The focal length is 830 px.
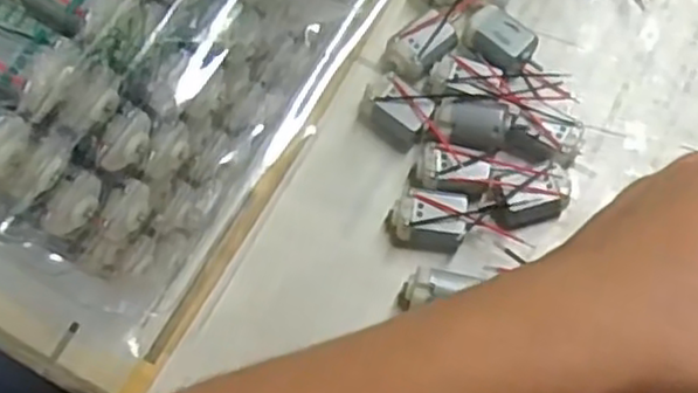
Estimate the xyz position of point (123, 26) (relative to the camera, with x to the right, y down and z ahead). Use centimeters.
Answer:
(-5.9, -4.5, 21.7)

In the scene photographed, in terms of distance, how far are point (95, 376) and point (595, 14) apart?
9.54 inches

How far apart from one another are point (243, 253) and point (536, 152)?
0.117 meters

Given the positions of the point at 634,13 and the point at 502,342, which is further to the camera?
the point at 634,13

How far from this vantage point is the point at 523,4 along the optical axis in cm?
34.3

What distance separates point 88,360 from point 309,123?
0.118 m

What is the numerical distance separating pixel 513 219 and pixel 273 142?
0.097m

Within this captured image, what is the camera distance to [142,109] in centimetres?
23.9

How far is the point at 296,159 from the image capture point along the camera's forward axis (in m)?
0.326

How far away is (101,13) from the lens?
20.6cm

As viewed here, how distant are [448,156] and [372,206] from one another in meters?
0.036

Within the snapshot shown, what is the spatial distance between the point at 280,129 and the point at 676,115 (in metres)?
0.160

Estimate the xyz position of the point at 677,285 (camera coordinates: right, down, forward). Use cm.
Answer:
(9.1, 2.4, 22.6)

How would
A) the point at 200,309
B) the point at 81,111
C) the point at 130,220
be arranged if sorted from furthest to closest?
the point at 200,309, the point at 130,220, the point at 81,111

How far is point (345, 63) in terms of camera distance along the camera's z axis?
1.100 ft

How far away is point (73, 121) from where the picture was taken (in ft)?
0.719

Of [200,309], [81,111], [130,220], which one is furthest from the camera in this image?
[200,309]

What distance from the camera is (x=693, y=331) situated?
22.3 cm

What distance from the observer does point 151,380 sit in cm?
30.4

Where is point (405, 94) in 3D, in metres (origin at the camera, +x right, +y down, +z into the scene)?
(0.022, -0.040, 0.317)

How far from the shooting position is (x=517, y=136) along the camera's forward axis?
311 mm

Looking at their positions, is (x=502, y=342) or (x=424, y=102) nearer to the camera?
(x=502, y=342)

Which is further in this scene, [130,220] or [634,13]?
[634,13]
